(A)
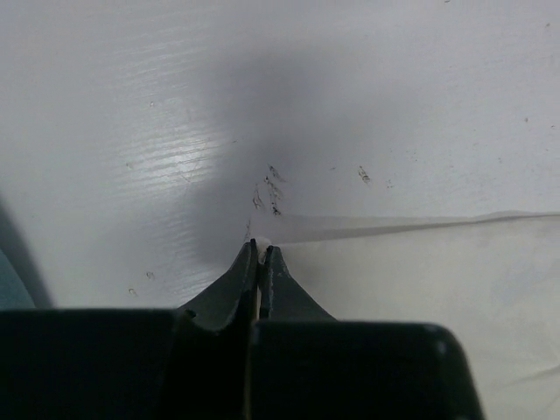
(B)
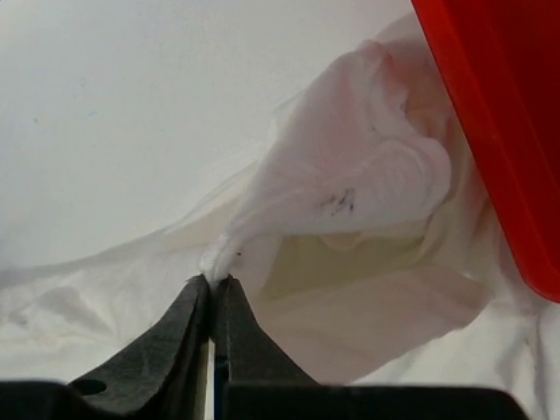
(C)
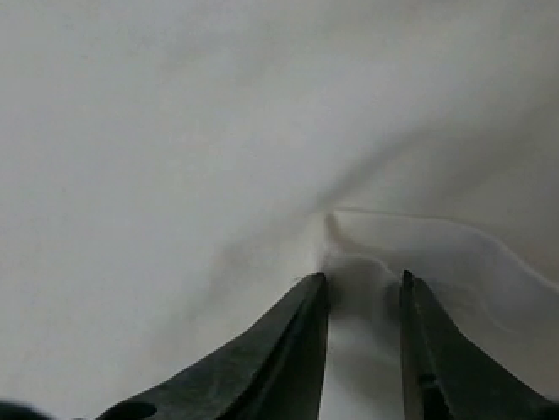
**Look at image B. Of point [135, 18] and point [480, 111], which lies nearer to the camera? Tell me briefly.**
It looks like point [480, 111] is nearer.

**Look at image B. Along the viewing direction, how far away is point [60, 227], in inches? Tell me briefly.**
Maybe 20.6 inches.

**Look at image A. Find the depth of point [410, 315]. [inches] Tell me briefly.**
7.6 inches or so.

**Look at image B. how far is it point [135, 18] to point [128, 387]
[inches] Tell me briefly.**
Roughly 17.3 inches in a straight line.

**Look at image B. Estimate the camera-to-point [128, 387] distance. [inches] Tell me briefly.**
2.8 inches.

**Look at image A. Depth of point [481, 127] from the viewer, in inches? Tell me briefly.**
Its depth is about 6.8 inches.

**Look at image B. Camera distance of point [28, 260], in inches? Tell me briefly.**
22.0 inches, roughly.

